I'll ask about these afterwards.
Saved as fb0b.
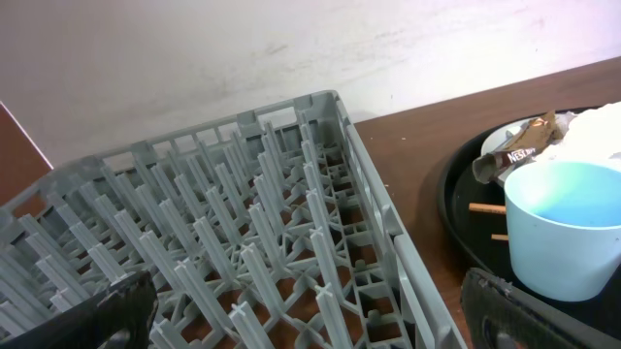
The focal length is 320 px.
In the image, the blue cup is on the right.
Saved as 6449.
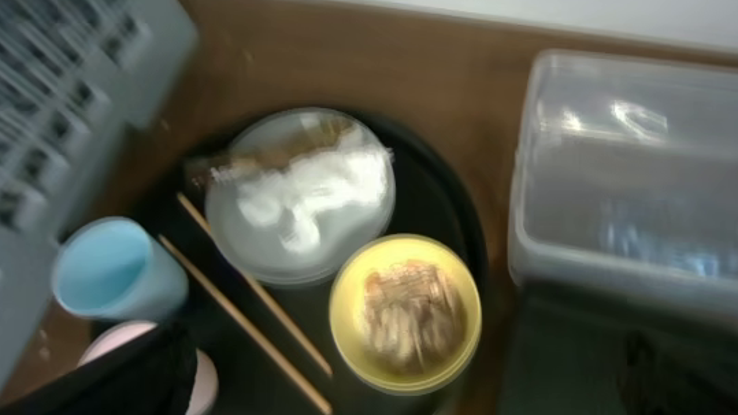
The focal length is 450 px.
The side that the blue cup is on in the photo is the left.
